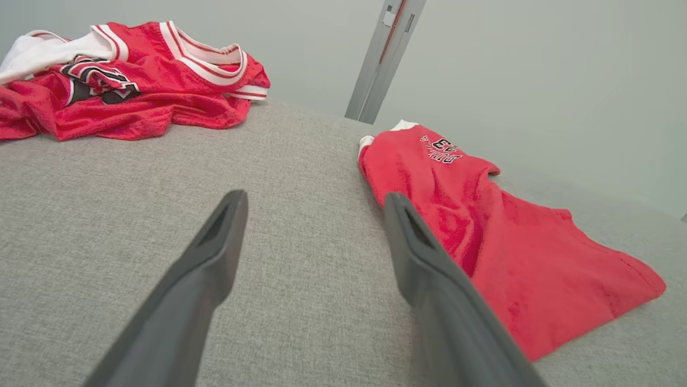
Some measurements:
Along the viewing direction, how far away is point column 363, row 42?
approximately 28.3 in
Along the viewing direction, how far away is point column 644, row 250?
approximately 17.1 in
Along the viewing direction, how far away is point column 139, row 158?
approximately 10.4 in
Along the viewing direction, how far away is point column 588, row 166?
approximately 36.2 in
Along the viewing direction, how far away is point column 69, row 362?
approximately 5.8 in
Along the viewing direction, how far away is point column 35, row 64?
approximately 10.1 in
